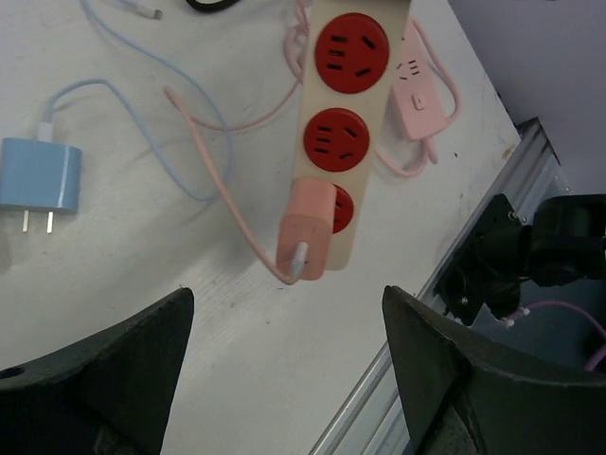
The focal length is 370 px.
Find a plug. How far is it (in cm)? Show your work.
Pixel: (306, 227)
Endpoints: (297, 275), (317, 178)
Apparent size = sqrt((317 - 297)^2 + (275 - 178)^2) = 99 px
Real size ≈ 5.6 cm
Distance from the camera = focal length * real size / apparent size = 370 * 5.6 / 99 = 20.9 cm
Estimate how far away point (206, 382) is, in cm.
29.0
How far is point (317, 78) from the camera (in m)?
0.19
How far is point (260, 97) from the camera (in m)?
0.35
